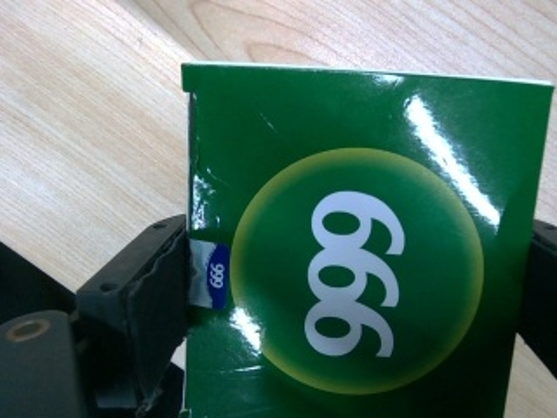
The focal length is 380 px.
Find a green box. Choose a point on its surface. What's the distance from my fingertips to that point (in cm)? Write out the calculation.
Where the fingertips would meet: at (342, 231), depth ≈ 11.2 cm
Green box: at (366, 169), depth ≈ 7.2 cm
Ahead = object depth - fingertip depth = 7.2 - 11.2 = -4.0 cm
Right of the fingertips ≈ 0.1 cm
Down from the fingertips ≈ -1.4 cm
Total distance = √(ahead² + right² + down²) = √((-4.0)² + 0.1² + (-1.4)²) = 4.2 cm
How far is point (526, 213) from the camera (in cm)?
7.2
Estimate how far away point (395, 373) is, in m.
0.079
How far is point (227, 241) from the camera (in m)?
0.077
